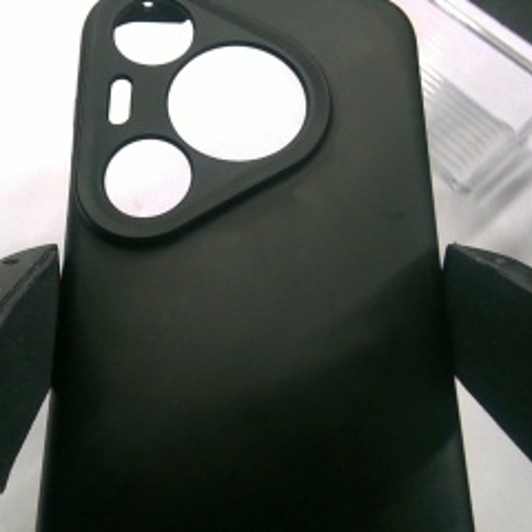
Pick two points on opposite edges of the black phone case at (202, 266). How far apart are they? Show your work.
True size ≈ 7.2 cm
Edges: (65, 266), (437, 266)
Size in pixels = 437 − 65 = 372 px
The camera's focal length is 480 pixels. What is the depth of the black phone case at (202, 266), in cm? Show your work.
Distance = focal length × true size ÷ size in pixels = 480 × 7.2 ÷ 372 = 9.3 cm
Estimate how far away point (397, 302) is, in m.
0.090
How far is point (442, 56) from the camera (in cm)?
35.6
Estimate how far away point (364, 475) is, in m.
0.083
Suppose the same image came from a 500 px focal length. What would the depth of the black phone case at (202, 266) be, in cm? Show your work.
Distance = focal length × true size ÷ size in pixels = 500 × 7.2 ÷ 372 = 9.7 cm
